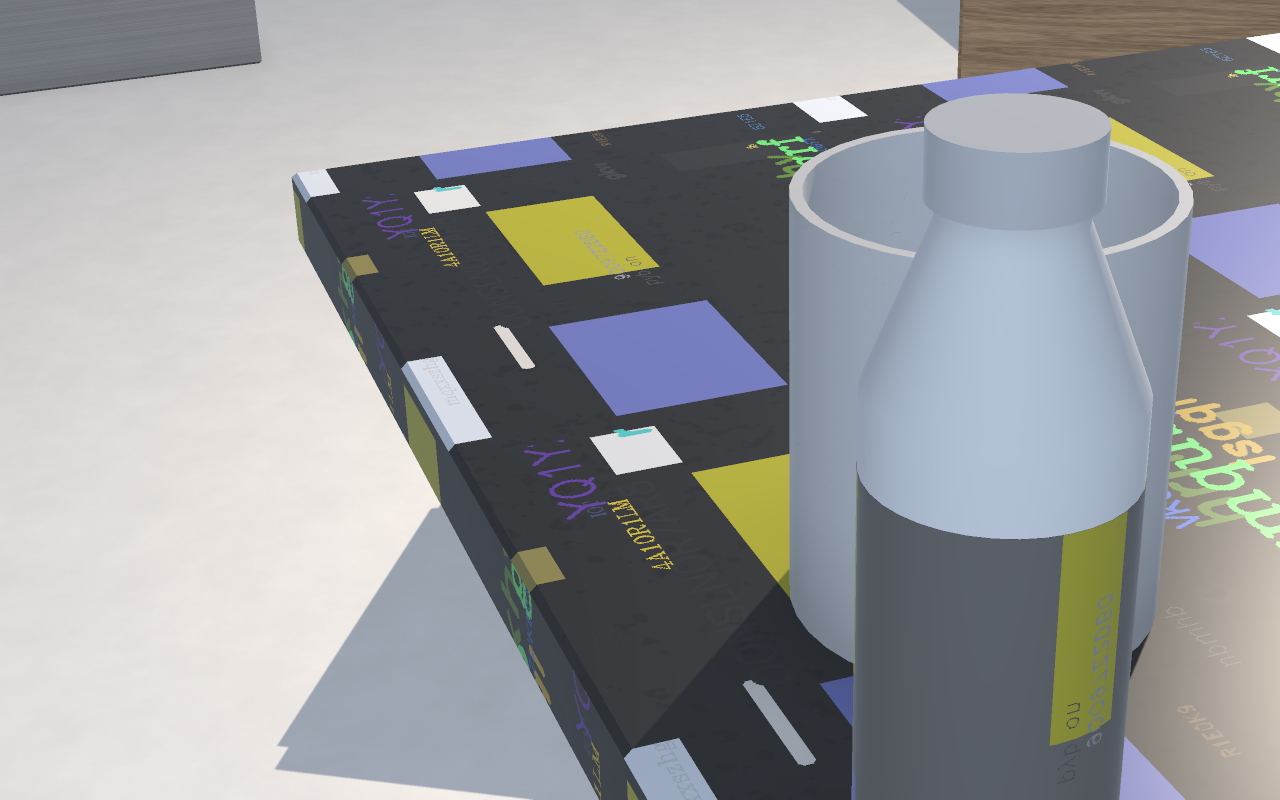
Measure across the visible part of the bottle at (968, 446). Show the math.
True size: about 4.9 cm
Edge pixels: (857, 444), (1147, 451)
Size in pixels = sqrt((1147 - 857)^2 + (451 - 444)^2) = 290 px
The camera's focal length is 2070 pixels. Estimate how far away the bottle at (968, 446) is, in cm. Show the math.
Depth = focal length * true size / size in pixels = 2070 * 4.9 / 290 = 35.0 cm
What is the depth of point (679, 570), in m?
0.518
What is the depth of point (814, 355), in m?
0.457
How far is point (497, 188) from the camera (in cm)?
76.9
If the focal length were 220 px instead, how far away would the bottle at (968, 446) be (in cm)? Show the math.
Depth = focal length * true size / size in pixels = 220 * 4.9 / 290 = 3.7 cm
